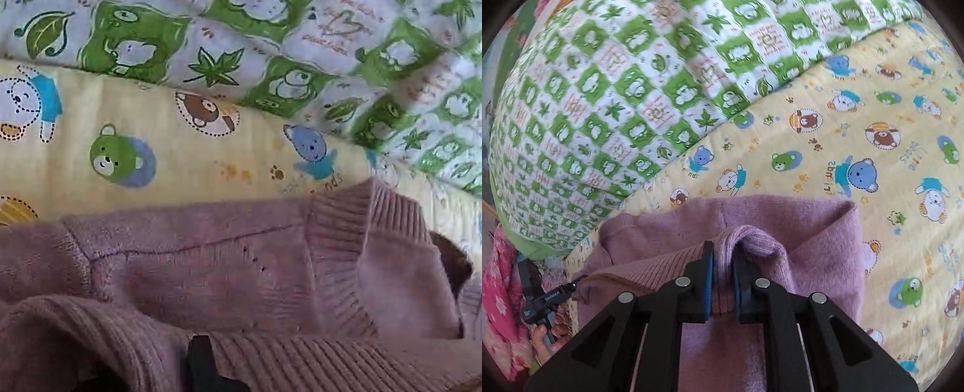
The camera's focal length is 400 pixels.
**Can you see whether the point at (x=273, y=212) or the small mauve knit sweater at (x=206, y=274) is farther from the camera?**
The point at (x=273, y=212).

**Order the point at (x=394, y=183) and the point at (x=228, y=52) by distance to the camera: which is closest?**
The point at (x=228, y=52) is closer to the camera.

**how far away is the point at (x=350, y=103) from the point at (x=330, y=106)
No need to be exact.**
roughly 12 millimetres

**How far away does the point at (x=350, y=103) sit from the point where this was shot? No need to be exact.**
Its depth is about 214 millimetres.

